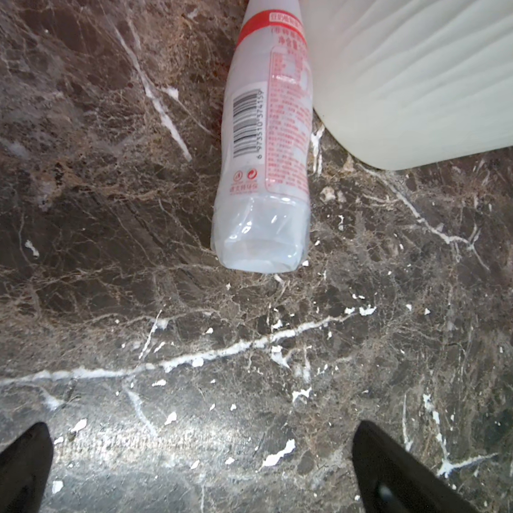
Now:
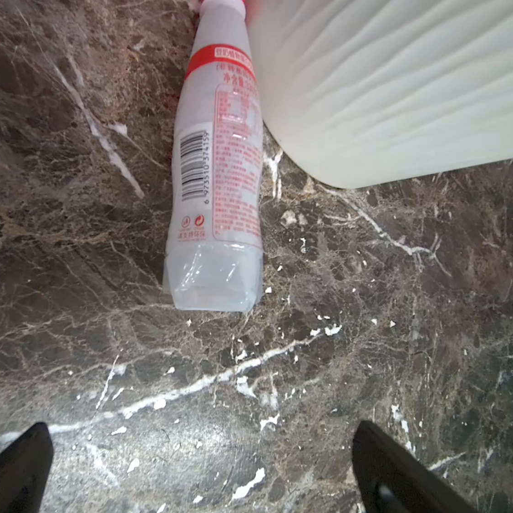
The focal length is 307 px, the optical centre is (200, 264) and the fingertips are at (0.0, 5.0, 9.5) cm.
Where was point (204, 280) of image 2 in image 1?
[255, 232]
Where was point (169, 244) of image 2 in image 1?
[219, 199]
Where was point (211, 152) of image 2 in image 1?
[265, 110]
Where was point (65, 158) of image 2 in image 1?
[121, 116]
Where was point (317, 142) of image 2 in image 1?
[364, 115]
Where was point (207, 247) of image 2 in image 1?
[259, 200]
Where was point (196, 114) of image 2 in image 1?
[250, 75]
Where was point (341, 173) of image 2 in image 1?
[386, 148]
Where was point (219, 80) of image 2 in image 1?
[274, 42]
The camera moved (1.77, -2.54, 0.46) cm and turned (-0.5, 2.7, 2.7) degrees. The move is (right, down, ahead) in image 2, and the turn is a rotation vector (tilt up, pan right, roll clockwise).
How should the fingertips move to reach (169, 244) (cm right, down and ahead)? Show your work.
Match in image 1: (219, 199)
Lens distortion: small
Without the rotation = (219, 199) rotated by (0.5, -2.7, -2.7) degrees = (201, 196)
Parallax in y = 196 - 244 = -48 px
Pixels from centre = 196 - 264 = -68 px
Depth = (focal length * move down - pixels from centre * move ahead) / parallax = (307 * (-2.54) - (-68) * 0.46) / (-48) = (-779.78 - (-31.28)) / (-48) = -748.5 / (-48) = 15.6 cm
Right of the camera = (x - centre x) * depth / focal length = (169 - 200) * 15.6 / 307 = -1.6 cm
Down from the camera = (y - centre y) * depth / focal length = (244 - 264) * 15.6 / 307 = -1.0 cm
From the fingertips = (right, down, depth) - fingertips = (-1.6, -1.0, 15.6) - (0.0, 5.0, 9.5) = (-1.6, -6.0, 6.1) cm
Between the fingers? no
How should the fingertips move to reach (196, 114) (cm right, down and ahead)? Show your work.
Match in image 1: (250, 75)
Lens distortion: small
Without the rotation = (250, 75) rotated by (0.5, -2.7, -2.7) degrees = (226, 71)
Parallax in y = 71 - 114 = -43 px
Pixels from centre = 71 - 264 = -193 px
Depth = (focal length * move down - pixels from centre * move ahead) / parallax = (307 * (-2.54) - (-193) * 0.46) / (-43) = (-779.78 - (-88.78)) / (-43) = -691 / (-43) = 16.1 cm
Right of the camera: about -0.2 cm
Down from the camera: about -7.3 cm
From the fingertips = (right, down, depth) - fingertips = (-0.2, -7.3, 16.1) - (0.0, 5.0, 9.5) = (-0.2, -12.3, 6.6) cm
Between the fingers? no
